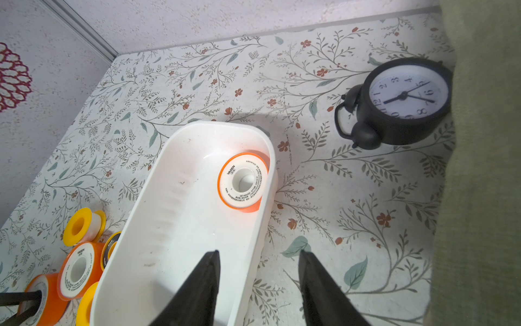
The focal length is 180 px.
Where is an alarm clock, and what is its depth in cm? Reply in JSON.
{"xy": [400, 101], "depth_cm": 20.7}
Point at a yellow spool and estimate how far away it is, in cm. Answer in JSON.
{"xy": [78, 225], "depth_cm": 31.8}
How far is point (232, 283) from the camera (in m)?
0.216
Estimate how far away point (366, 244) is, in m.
0.191
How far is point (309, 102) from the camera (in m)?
0.283
